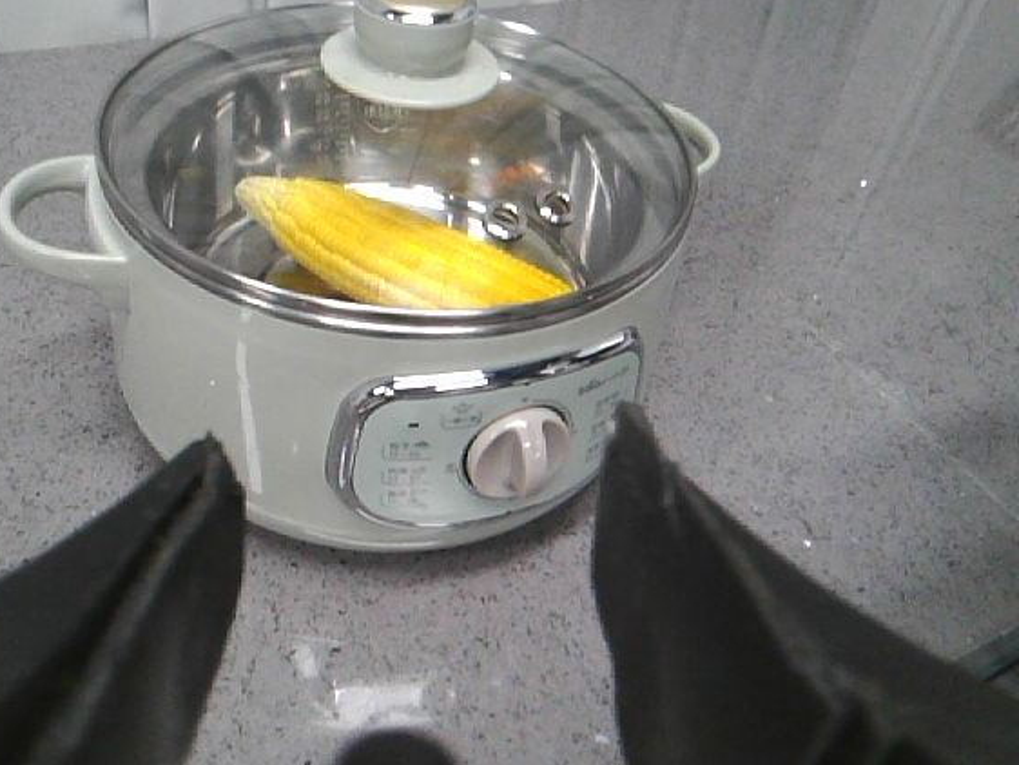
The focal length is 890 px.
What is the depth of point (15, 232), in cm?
31.1
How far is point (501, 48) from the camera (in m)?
0.436
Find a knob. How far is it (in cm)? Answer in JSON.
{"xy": [517, 454], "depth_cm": 30.2}
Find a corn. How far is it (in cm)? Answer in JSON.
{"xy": [372, 247], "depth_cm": 37.9}
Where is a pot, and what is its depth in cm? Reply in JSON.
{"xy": [385, 428], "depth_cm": 29.1}
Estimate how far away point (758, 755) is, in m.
0.076
